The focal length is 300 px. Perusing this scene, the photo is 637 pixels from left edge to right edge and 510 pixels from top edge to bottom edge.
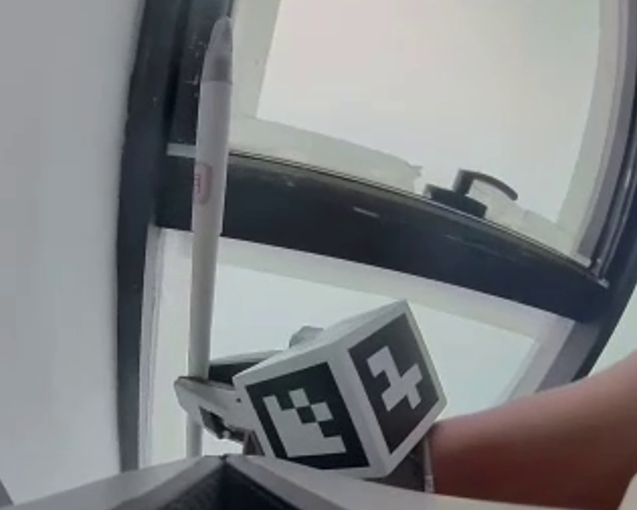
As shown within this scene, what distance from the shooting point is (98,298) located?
256 millimetres

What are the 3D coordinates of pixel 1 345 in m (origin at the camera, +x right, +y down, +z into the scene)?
(-0.171, 0.046, 0.103)

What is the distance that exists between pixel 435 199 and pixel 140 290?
1.438 feet

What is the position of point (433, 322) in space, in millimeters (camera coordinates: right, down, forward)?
(217, 120, 576)

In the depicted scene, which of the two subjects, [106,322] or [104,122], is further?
[106,322]

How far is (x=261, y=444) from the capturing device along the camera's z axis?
13.3 cm

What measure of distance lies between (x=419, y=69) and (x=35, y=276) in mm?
540

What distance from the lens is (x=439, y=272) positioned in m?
0.480

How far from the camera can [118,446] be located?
372mm

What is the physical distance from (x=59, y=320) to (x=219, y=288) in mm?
280

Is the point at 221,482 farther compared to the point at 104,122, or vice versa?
the point at 104,122

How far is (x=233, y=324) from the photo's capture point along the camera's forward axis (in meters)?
0.478

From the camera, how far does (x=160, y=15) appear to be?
24.8cm

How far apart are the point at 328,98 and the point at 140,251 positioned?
333 millimetres

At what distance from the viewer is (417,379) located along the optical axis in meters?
0.139

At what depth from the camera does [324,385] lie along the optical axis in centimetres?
11.6

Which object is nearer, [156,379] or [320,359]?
[320,359]

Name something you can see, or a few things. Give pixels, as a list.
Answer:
- handle [207, 185]
